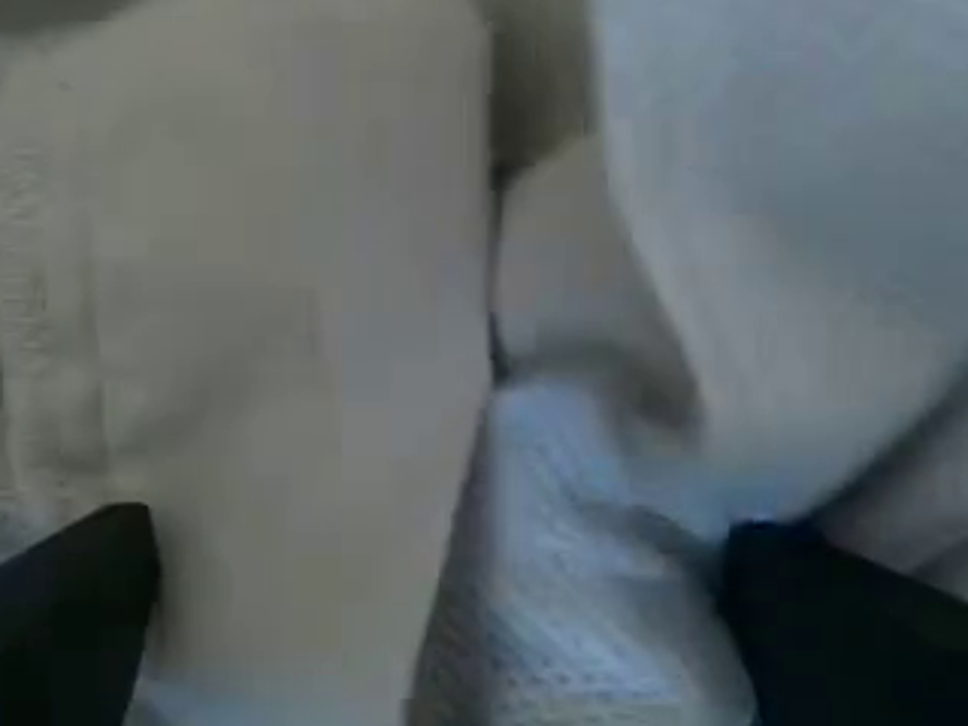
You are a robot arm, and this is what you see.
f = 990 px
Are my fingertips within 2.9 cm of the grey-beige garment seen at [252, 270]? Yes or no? no
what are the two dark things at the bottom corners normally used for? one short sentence They are gripper fingers, used for grasping and holding objects.
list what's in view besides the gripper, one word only Fabric
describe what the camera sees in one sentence A blurry, dim close-up of beige and pale grey-blue fabric filling the view, with a dark gripper finger at each lower corner.
